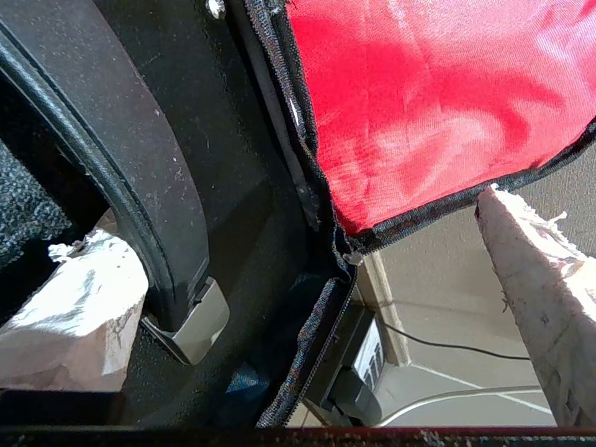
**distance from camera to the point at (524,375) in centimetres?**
The point at (524,375) sits about 60.7 cm away.

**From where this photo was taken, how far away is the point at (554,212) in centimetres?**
The point at (554,212) sits about 35.2 cm away.

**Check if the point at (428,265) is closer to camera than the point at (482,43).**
no

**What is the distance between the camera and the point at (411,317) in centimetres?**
61.1 cm.

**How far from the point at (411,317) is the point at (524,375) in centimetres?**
Looks like 19.3 cm.

